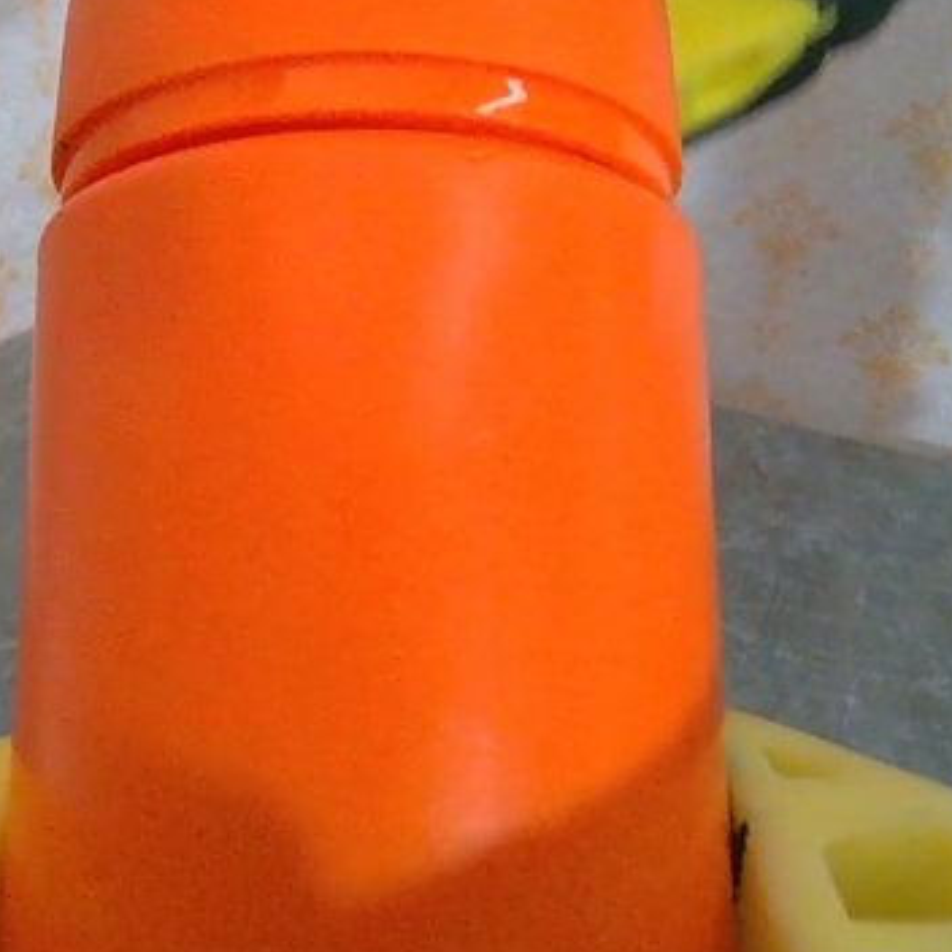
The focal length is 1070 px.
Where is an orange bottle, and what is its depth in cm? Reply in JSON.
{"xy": [369, 731], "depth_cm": 5.8}
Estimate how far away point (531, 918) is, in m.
0.058
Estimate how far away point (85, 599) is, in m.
0.065
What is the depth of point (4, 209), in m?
0.657
